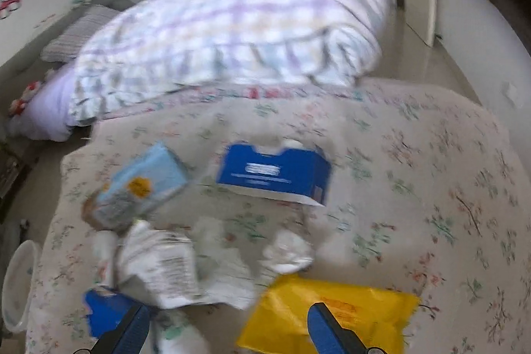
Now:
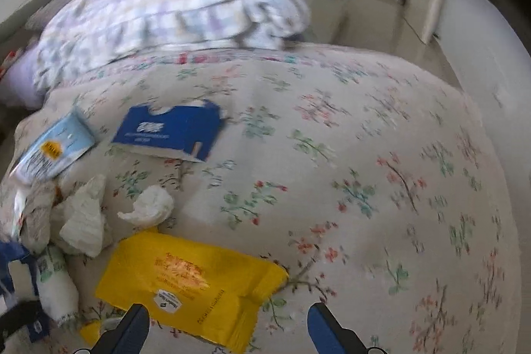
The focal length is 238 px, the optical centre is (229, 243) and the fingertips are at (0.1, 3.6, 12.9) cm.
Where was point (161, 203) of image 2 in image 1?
[301, 248]
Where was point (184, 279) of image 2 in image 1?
[340, 317]
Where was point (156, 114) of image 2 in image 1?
[267, 156]
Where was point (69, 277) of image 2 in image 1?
[198, 329]
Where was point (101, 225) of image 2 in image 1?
[249, 276]
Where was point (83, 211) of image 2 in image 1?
[226, 261]
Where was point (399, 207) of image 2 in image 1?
[469, 233]
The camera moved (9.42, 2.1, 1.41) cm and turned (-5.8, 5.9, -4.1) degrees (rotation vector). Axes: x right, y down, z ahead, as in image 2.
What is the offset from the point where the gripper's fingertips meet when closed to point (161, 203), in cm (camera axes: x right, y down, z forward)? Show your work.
Same point in image 1: (301, 248)
Lens distortion: small
With the camera's turn undone = (301, 248) rotated by (5.8, -5.9, 4.1) degrees = (275, 228)
Disparity in x = 275 - 161 = 114 px
Pixels from centre = 275 - 229 = 46 px
Depth = (focal length · move right - pixels from centre · move ahead) / disparity = (238 · 9.42 - 46 · 1.41) / 114 = (2241.96 - 64.86) / 114 = 2177.1 / 114 = 19.1 cm
Right of the camera ≈ -5.7 cm
Down from the camera ≈ -3.4 cm
From the fingertips = (right, down, depth) - fingertips = (-5.7, -3.4, 19.1) - (0.1, 3.6, 12.9) = (-5.8, -7.0, 6.2) cm
Between the fingers? no
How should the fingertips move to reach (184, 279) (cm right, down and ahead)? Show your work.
Same point in image 1: (340, 317)
Lens distortion: too large to triangulate
Depth by eye ≈ 16.0 cm
Right of the camera = (x - centre x) · depth / focal length = (184 - 229) · 16.0 / 238 = -3.0 cm
Down from the camera = (y - centre y) · depth / focal length = (279 - 243) · 16.0 / 238 = 2.4 cm
From the fingertips = (right, down, depth) - fingertips = (-3.0, 2.4, 16.0) - (0.1, 3.6, 12.9) = (-3.1, -1.2, 3.1) cm
Between the fingers? no
